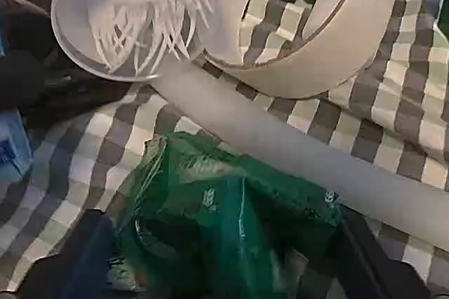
Question: If the camera swivels sideways, in which direction, right or left, is the white tube seen at 425,213 lost before it is ever centred?
Answer: left

Question: Which side border of the image, right or left, has more space between it and the white tube seen at 425,213?
Answer: left

